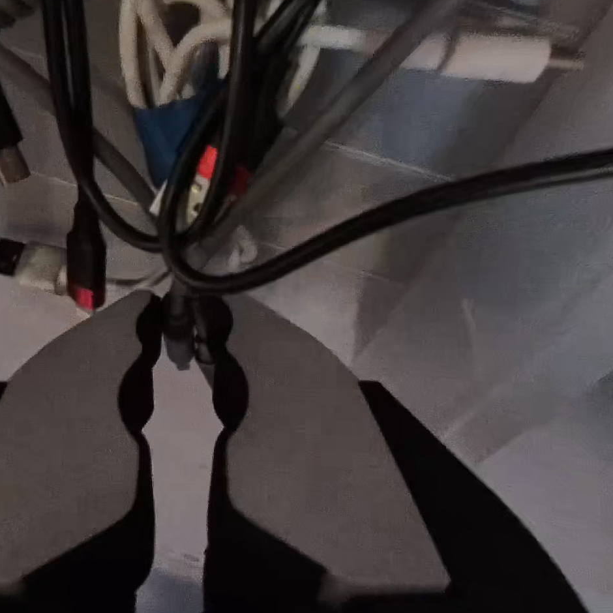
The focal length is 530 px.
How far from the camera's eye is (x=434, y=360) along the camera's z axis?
0.442ft

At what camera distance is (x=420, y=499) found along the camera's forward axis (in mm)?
77

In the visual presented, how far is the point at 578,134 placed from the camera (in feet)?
0.379

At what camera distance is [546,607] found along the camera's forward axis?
6.7 centimetres

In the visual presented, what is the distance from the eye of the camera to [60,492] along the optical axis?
0.217 feet

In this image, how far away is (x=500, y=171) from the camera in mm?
84

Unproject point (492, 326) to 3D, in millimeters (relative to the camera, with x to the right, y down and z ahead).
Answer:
(35, 5, 117)

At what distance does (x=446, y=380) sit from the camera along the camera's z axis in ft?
0.419

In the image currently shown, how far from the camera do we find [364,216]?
8.9cm

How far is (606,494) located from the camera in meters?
0.230
